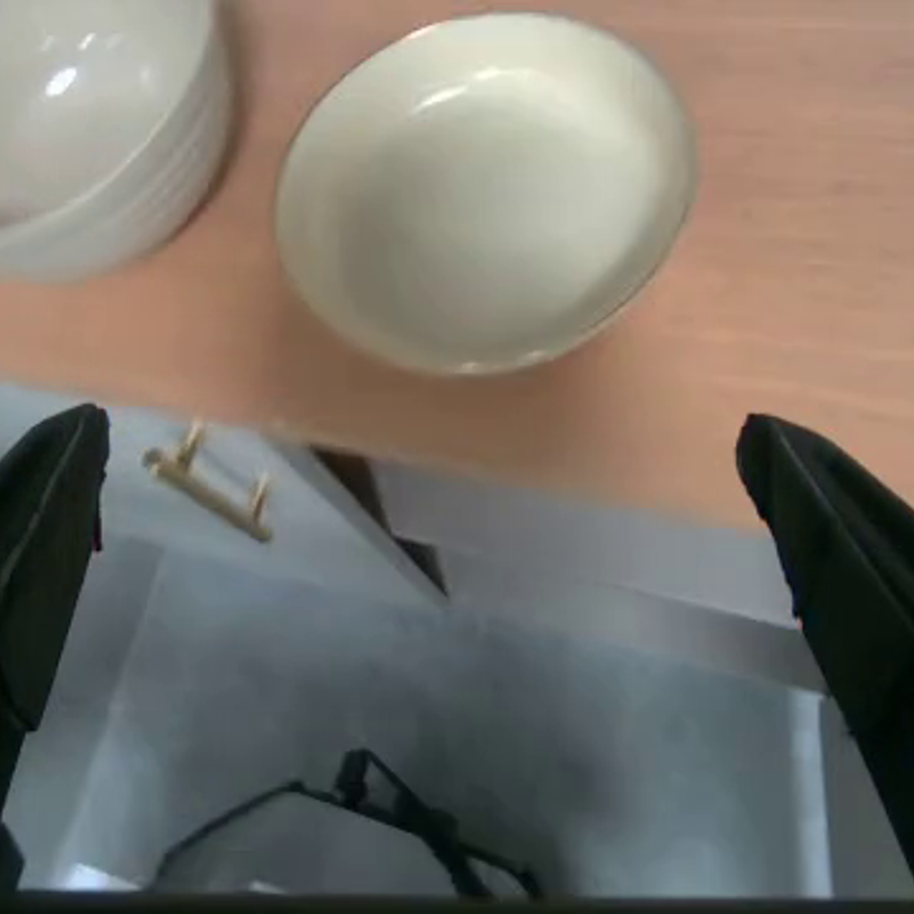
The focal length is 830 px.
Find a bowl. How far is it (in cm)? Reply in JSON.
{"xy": [491, 166], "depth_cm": 31.7}
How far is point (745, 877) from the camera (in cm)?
81.0
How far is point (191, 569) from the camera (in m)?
1.082
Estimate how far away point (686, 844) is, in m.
0.834
